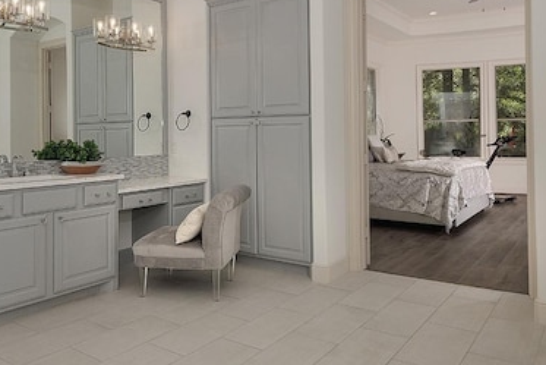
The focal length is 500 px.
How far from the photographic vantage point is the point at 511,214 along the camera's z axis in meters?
7.46

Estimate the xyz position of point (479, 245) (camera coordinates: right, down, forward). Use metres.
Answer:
(2.13, 0.64, 5.54)

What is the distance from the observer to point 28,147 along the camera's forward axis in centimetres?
365

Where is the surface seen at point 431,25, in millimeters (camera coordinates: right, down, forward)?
(2835, -2862, 9240)

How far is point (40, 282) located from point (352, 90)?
294cm

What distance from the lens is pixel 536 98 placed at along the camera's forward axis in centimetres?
337

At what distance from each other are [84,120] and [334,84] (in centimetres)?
215

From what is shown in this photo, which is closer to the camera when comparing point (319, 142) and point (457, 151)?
point (319, 142)

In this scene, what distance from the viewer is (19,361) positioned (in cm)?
258

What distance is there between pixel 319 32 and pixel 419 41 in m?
6.34

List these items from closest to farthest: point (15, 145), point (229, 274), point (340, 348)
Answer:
point (340, 348) → point (15, 145) → point (229, 274)

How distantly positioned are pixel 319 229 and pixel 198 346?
1.64m

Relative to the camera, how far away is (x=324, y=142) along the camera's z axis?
4.10 m

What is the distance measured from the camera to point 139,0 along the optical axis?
4557 mm

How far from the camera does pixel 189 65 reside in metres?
4.79

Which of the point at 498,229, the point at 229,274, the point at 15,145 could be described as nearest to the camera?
the point at 15,145

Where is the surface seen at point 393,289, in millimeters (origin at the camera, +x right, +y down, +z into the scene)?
(909, 817, 4042)

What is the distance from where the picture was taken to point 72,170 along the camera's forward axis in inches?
142

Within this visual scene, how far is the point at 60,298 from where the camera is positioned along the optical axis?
3.45 meters

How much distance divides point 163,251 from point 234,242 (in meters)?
0.59

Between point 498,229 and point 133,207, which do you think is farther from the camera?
point 498,229

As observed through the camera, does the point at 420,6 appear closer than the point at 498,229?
No

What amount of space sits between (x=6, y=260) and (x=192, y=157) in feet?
7.12
